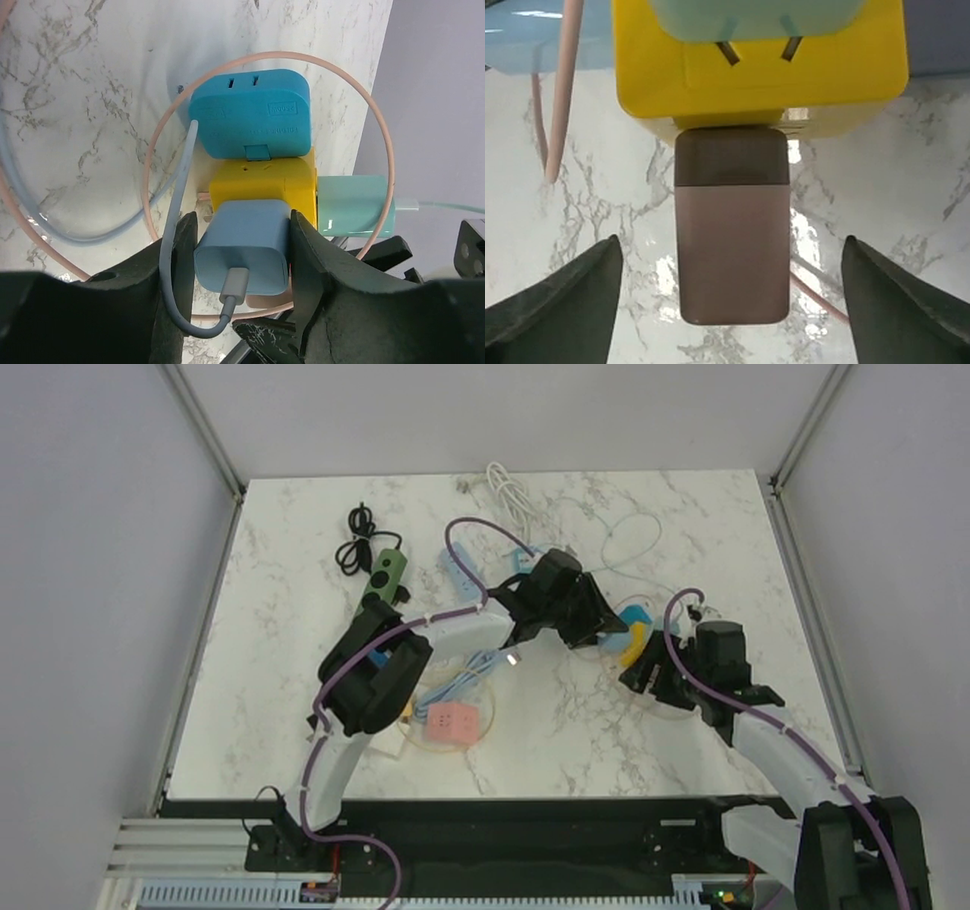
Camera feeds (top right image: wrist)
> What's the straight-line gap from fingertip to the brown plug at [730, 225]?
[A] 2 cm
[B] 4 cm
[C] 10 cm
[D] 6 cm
B
